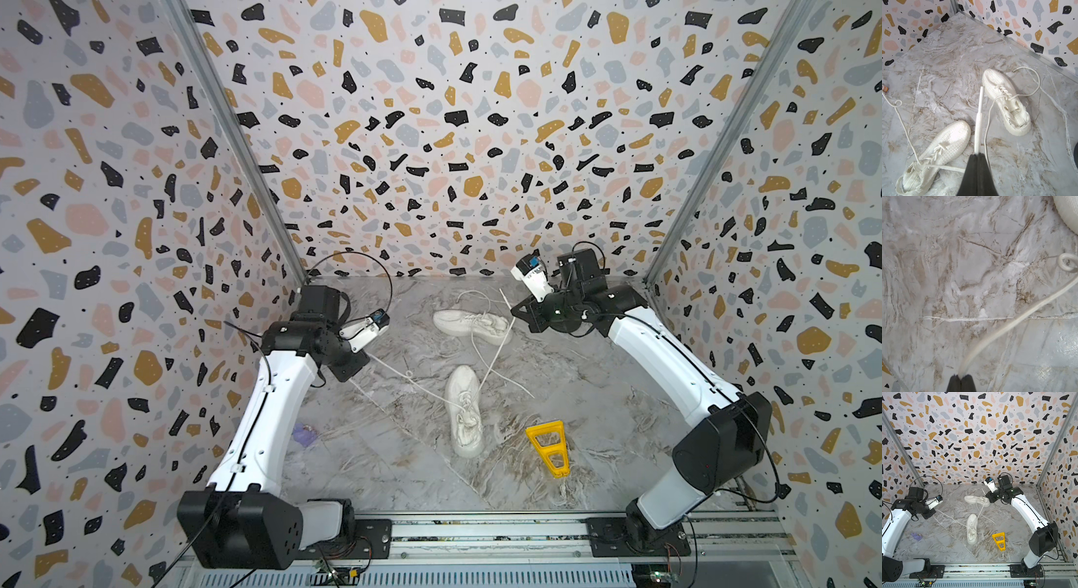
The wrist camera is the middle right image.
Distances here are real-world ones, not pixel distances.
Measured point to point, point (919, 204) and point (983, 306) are twenty-five centimetres apart.
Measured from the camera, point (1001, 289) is thirty centimetres away.
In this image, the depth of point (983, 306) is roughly thirty-one centimetres.
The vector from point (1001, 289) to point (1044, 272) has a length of eight centimetres.
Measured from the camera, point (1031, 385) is thirty centimetres away.
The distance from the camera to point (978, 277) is thirty-one centimetres.
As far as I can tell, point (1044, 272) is twenty-nine centimetres from the camera.
